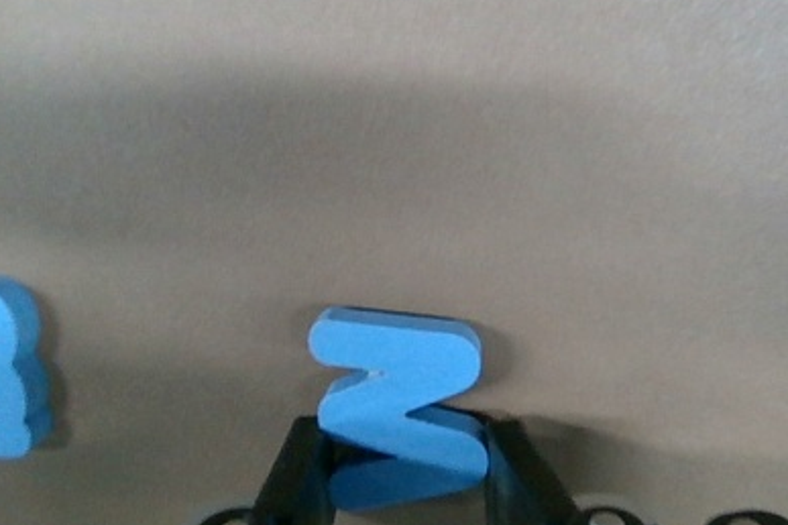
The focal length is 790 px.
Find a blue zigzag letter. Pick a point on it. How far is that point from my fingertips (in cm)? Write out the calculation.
Where the fingertips would meet: at (415, 454), depth ≈ 16.4 cm
Blue zigzag letter: at (410, 359), depth ≈ 14.2 cm
Ahead = object depth − fingertip depth = 14.2 − 16.4 = -2.2 cm
Right of the fingertips ≈ 0.0 cm
Down from the fingertips ≈ -2.5 cm
Distance = √(ahead² + right² + down²) = √((-2.2)² + 0.0² + (-2.5)²) = 3.3 cm
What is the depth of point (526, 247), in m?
0.150
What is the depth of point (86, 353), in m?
0.161
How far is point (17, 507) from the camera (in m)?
0.168
